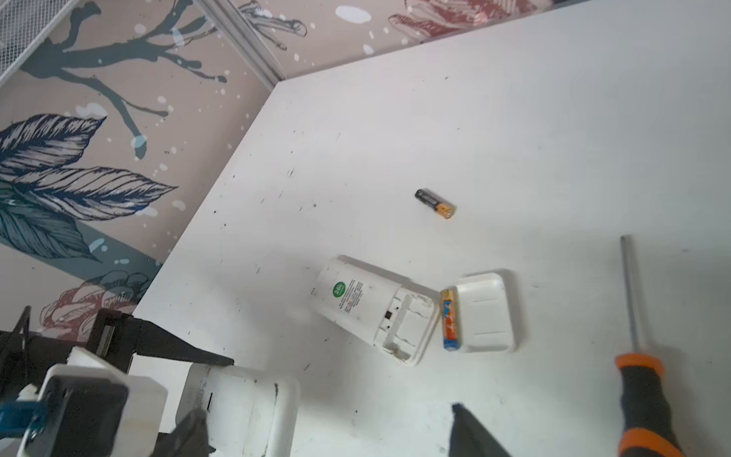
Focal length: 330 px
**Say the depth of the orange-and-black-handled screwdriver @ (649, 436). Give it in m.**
About 0.171 meters from the camera.

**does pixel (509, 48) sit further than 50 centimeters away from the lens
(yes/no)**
No.

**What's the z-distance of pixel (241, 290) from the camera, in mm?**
The camera is 425 millimeters from pixel (241, 290).

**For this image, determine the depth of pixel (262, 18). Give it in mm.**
I'd say 646 millimeters.

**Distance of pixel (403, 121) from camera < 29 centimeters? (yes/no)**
No.

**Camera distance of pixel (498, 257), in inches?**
I'd say 10.8 inches.

